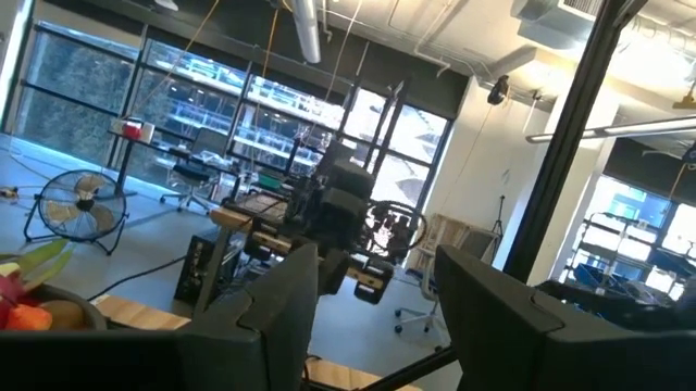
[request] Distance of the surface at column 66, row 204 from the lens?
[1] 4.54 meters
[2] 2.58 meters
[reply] 2
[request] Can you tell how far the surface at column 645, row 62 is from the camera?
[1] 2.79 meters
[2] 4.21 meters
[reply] 1
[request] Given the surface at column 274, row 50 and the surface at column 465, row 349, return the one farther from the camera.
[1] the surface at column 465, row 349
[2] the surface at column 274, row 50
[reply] 2
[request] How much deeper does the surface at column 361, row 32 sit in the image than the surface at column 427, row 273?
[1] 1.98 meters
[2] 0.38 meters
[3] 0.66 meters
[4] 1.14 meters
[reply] 4
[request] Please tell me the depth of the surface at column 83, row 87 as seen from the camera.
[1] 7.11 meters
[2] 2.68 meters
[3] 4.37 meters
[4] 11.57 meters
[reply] 3
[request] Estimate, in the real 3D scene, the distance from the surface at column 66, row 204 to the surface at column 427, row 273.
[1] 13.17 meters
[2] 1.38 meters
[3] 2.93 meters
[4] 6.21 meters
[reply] 3
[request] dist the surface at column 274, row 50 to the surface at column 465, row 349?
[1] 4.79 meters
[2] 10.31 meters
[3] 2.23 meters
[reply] 1
